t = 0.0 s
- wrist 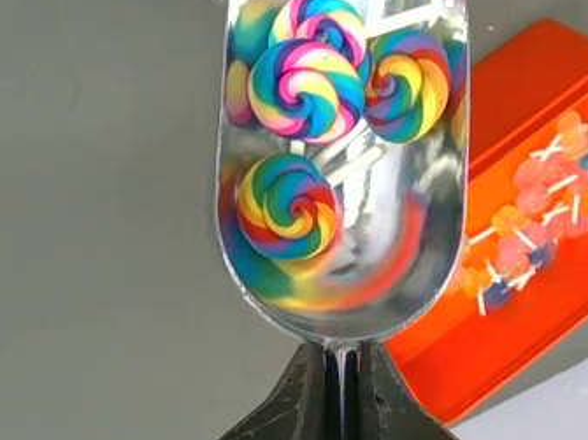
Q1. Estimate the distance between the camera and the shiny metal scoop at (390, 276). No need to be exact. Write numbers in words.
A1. Twelve centimetres

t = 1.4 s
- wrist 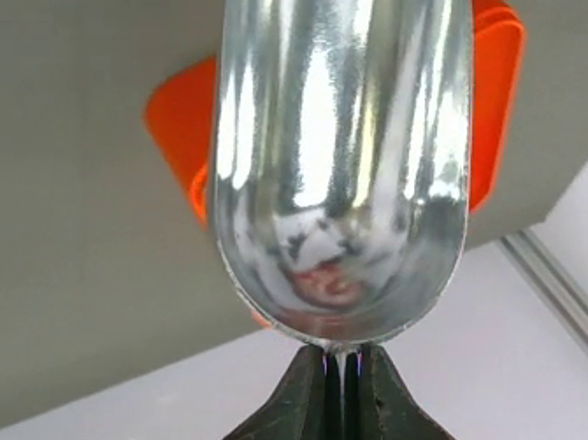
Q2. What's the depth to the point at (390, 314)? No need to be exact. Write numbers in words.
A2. Fourteen centimetres

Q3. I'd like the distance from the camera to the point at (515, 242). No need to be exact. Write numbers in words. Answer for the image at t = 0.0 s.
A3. Forty-four centimetres

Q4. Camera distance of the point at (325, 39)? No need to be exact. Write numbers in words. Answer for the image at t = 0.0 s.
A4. Twelve centimetres

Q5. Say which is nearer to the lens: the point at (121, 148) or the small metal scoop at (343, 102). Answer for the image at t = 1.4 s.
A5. The small metal scoop at (343, 102)

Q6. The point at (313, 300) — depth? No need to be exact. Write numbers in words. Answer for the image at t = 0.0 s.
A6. Twelve centimetres

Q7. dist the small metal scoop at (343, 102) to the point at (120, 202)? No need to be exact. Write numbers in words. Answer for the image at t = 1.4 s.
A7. Twenty-six centimetres

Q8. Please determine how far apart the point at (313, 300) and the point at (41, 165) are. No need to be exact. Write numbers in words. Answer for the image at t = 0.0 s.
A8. Nineteen centimetres

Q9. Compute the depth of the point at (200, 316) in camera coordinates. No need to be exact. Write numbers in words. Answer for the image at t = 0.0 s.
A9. Thirty-six centimetres

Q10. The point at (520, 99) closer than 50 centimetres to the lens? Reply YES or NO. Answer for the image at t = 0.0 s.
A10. YES

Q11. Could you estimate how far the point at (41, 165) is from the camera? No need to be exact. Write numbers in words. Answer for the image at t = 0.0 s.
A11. Twenty-eight centimetres

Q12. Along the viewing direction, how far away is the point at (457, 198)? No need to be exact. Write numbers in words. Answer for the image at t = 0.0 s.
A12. Thirteen centimetres

